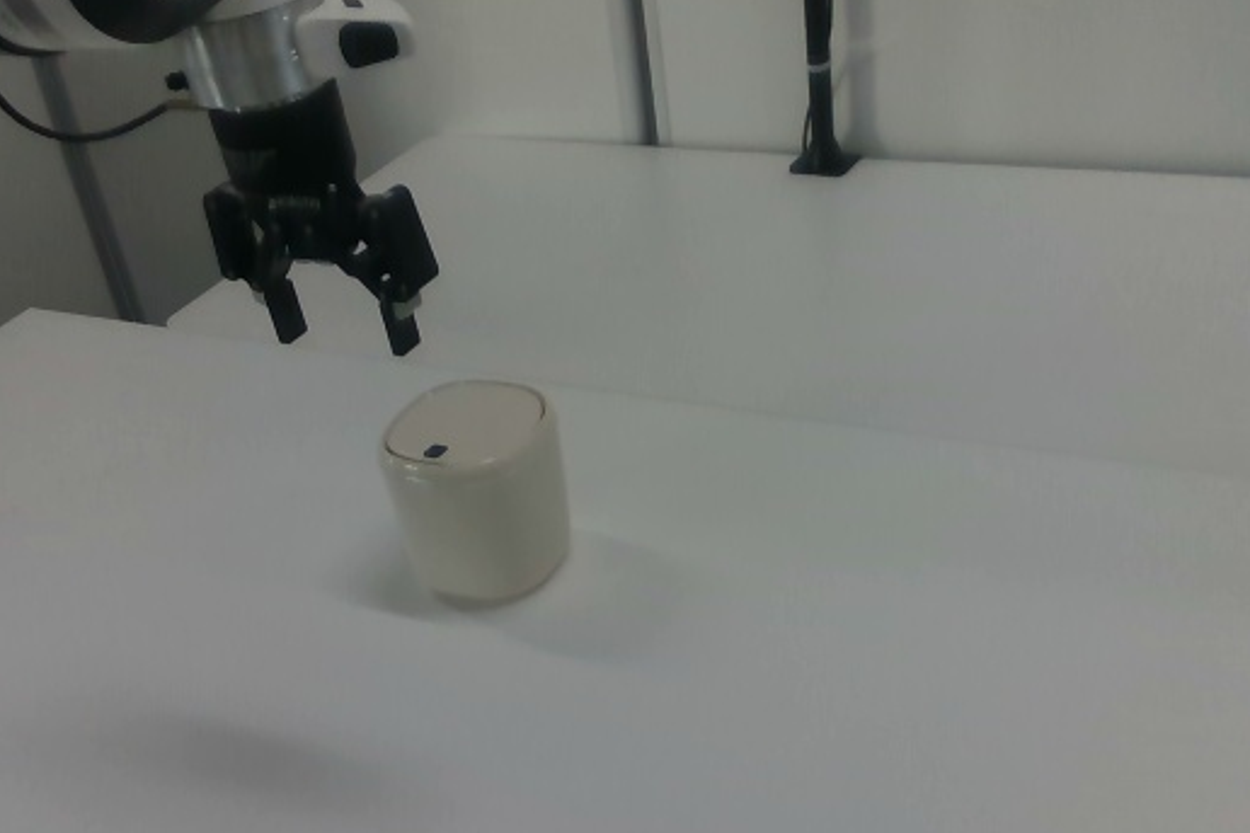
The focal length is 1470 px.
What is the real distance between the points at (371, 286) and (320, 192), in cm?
6.3
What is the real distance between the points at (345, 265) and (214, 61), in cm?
13.8
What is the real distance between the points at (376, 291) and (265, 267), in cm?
8.1
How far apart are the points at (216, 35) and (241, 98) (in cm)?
3.6
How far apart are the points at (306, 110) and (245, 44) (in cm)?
5.1
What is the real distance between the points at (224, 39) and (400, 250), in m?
0.150
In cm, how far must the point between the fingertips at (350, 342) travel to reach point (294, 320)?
4.5
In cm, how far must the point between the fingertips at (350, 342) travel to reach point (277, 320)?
5.0
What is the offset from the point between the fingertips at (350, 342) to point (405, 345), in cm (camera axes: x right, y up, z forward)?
4.0, -0.4, -3.3
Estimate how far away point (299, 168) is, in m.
0.840
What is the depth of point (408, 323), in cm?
89.7
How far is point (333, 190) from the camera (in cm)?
85.8
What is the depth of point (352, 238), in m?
0.879
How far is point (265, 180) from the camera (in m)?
0.843
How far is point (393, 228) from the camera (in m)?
0.853
